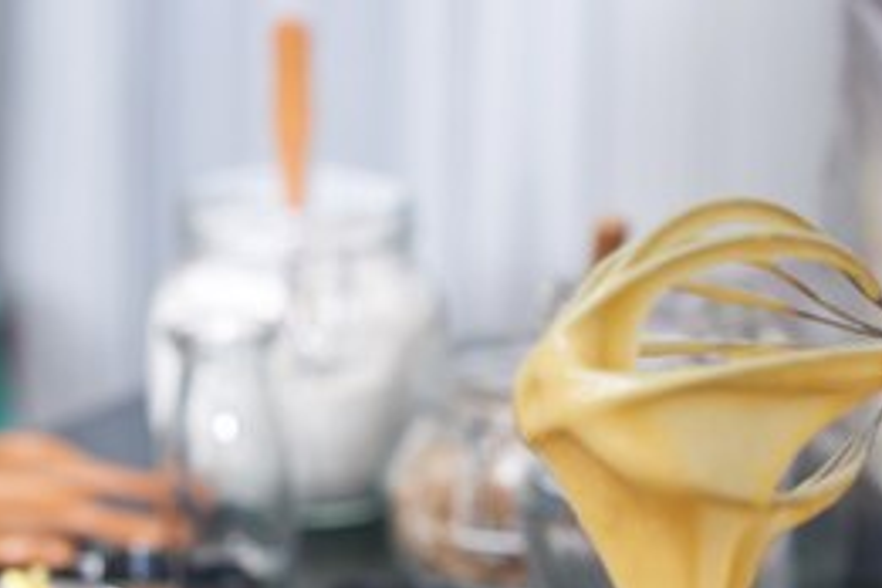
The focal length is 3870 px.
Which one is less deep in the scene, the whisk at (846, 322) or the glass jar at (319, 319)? The whisk is closer to the camera.
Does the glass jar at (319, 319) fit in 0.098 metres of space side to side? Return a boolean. False
